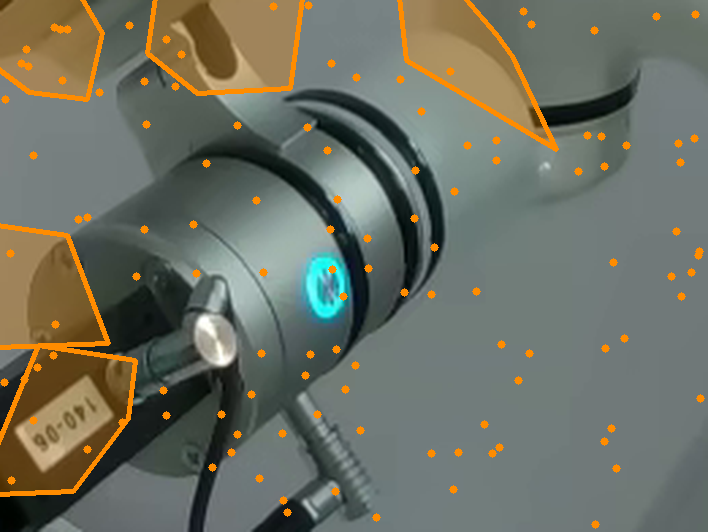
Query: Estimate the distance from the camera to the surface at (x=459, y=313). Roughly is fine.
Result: 77 centimeters.
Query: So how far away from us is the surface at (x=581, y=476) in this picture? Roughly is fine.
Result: 78 centimeters.
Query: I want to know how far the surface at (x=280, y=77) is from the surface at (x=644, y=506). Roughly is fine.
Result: 26 centimeters.
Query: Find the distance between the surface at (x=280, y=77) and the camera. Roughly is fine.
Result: 76 centimeters.
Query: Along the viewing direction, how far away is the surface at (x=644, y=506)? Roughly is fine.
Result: 78 centimeters.
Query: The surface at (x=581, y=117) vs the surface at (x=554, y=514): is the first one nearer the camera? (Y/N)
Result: Y.
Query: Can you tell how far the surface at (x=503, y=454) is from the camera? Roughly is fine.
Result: 78 centimeters.
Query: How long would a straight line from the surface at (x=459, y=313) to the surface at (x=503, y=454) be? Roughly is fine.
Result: 7 centimeters.
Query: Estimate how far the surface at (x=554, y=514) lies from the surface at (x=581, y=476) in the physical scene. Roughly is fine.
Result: 2 centimeters.
